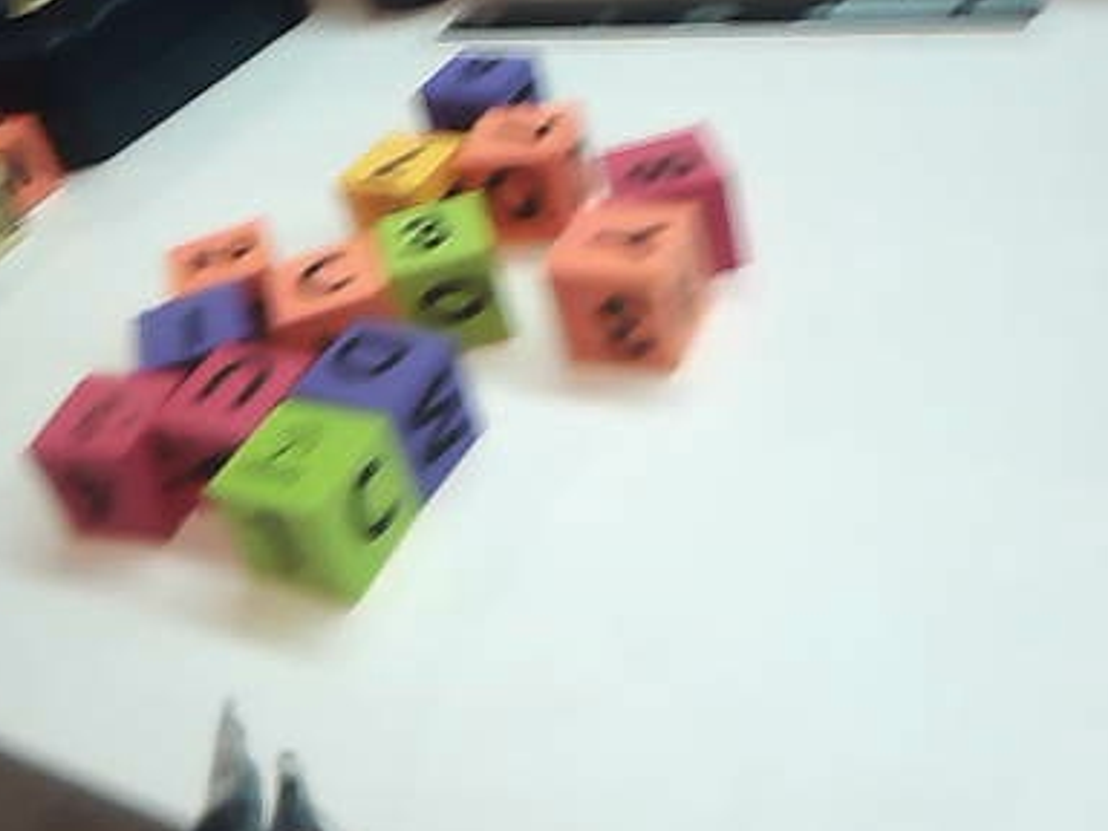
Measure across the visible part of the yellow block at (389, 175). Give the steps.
True span ≈ 6.0 cm
Edge pixels: (343, 194), (456, 149)
Apparent span = √((456 - 343)² + (194 - 149)²) = 122 px
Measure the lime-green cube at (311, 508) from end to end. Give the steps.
True span ≈ 7.4 cm
Edge pixels: (260, 570), (385, 419)
Apparent span = √((385 - 260)² + (570 - 419)²) = 196 px
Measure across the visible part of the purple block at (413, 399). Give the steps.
True span ≈ 6.7 cm
Edge pixels: (338, 341), (470, 443)
Apparent span = √((470 - 338)² + (443 - 341)²) = 167 px
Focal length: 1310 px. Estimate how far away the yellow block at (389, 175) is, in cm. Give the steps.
Distance = focal length × true span / apparent span = 1310 × 6.0 / 122 = 64.4 cm
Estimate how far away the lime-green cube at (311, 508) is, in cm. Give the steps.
Distance = focal length × true span / apparent span = 1310 × 7.4 / 196 = 49.5 cm
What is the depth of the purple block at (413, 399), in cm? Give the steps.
Distance = focal length × true span / apparent span = 1310 × 6.7 / 167 = 52.6 cm
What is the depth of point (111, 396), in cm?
54.8
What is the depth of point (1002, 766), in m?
0.36
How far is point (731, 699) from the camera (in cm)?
40.2
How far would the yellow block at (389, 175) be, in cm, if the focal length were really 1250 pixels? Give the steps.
Distance = focal length × true span / apparent span = 1250 × 6.0 / 122 = 61.5 cm
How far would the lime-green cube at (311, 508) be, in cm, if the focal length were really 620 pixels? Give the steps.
Distance = focal length × true span / apparent span = 620 × 7.4 / 196 = 23.4 cm
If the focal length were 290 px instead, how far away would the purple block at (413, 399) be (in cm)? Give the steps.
Distance = focal length × true span / apparent span = 290 × 6.7 / 167 = 11.6 cm
